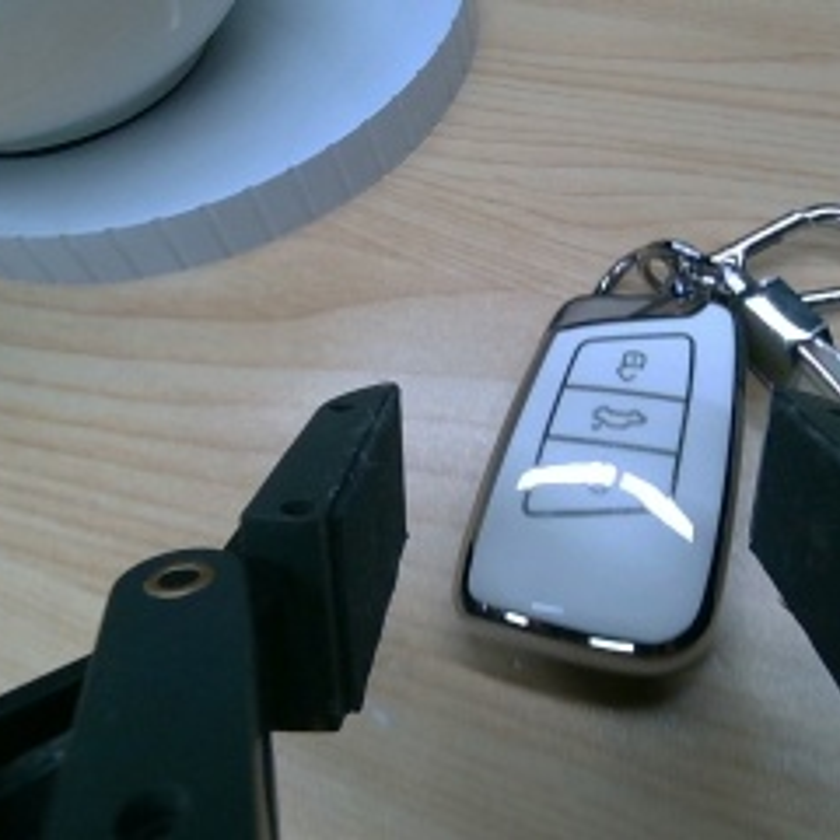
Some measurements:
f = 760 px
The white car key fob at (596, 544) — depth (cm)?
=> Close to 11.5 cm.
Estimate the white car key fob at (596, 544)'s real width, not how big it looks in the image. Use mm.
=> Somewhere near 38 mm.
